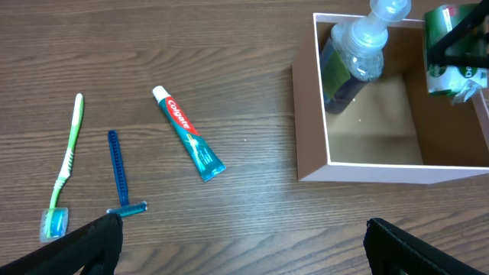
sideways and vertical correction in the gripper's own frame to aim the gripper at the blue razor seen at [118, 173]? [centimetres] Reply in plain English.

Aligning the claw with the blue razor seen at [118, 173] in the gripper's frame takes 15.9 cm to the left and 10.4 cm down.

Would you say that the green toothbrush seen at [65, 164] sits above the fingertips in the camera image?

Yes.

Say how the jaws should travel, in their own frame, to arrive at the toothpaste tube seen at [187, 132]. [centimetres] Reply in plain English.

Measured from the fingertips in the gripper's frame, the toothpaste tube seen at [187, 132] lies 7.5 cm to the left, 6.3 cm down and 22.2 cm forward.

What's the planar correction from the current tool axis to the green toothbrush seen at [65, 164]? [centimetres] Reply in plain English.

To center the green toothbrush seen at [65, 164] on the tool axis, the gripper moves 22.7 cm to the left and 9.4 cm down.

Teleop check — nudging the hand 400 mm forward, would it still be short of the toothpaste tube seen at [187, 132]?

No

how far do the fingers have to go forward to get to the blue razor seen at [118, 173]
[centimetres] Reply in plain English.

The remaining forward travel before the fingers are even with the blue razor seen at [118, 173] is 18.9 cm.

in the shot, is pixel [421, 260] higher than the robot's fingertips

No.

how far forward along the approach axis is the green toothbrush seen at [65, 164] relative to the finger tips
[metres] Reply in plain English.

The forward offset of the green toothbrush seen at [65, 164] from the gripper's fingertips along the tool axis is 0.193 m.

